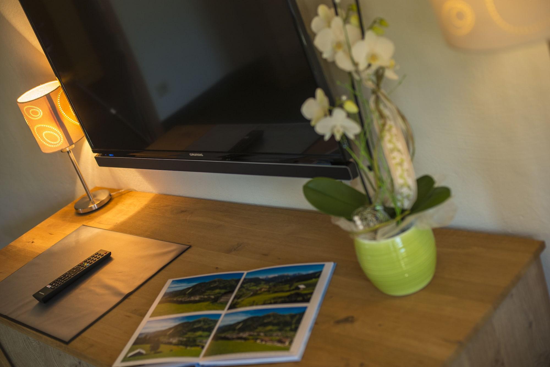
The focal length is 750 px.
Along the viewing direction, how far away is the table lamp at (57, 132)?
I'd say 6.5 feet.
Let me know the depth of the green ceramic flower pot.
I'd estimate 4.1 feet.
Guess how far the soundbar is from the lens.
The camera is 5.3 feet from the soundbar.
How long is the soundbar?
I make the soundbar about 1.8 feet.
